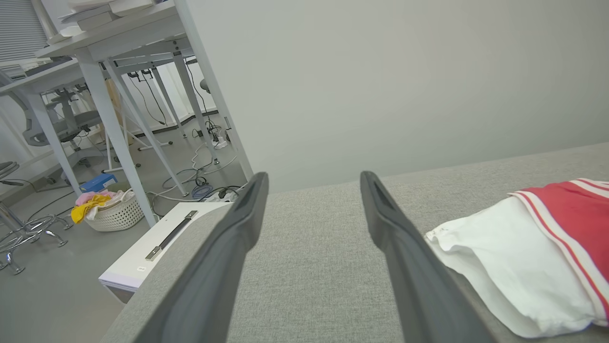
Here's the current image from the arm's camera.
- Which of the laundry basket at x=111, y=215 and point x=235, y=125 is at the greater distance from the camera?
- I'd go with the laundry basket at x=111, y=215.
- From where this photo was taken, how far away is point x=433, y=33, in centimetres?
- Maybe 45.2 centimetres.
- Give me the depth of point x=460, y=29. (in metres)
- Roughly 0.443 metres from the viewpoint.
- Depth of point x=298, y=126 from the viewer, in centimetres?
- Roughly 59.1 centimetres.
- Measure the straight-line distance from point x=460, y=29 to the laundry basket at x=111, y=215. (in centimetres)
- roughly 142.4 centimetres
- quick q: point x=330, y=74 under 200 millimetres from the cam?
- no
